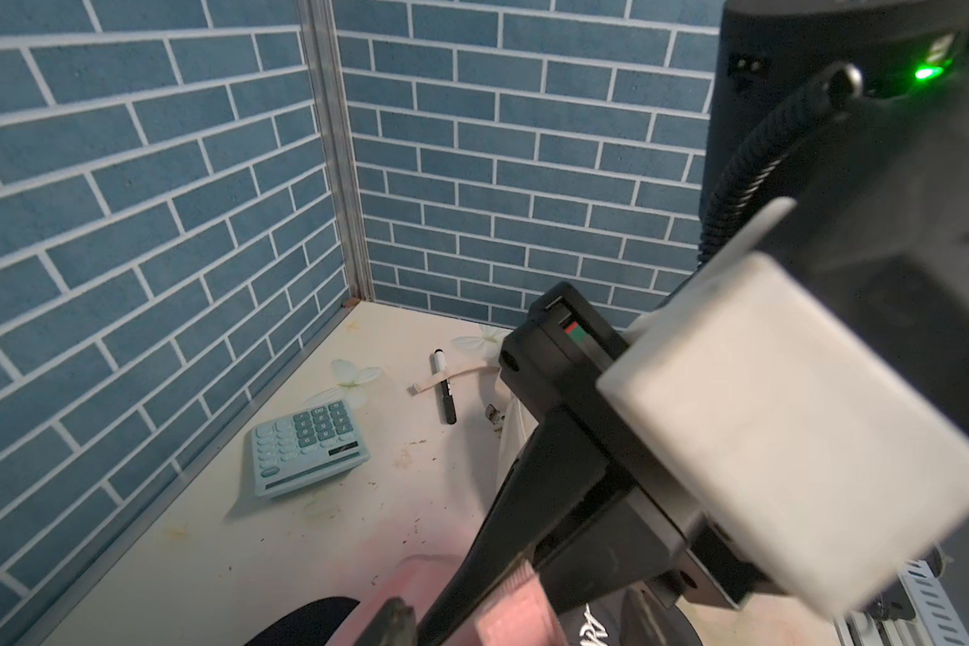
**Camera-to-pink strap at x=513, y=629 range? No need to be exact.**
The range from the camera to the pink strap at x=513, y=629 is 9 centimeters.

